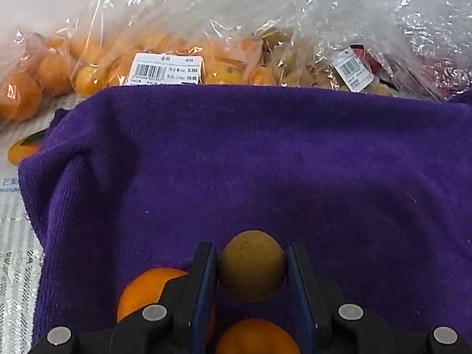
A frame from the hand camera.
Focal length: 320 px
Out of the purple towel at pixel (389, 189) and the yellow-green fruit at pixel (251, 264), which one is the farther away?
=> Probably the purple towel.
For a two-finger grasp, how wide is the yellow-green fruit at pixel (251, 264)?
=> Probably around 0.03 metres.
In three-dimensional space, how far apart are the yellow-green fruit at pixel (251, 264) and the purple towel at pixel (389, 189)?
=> The distance is about 0.13 metres.
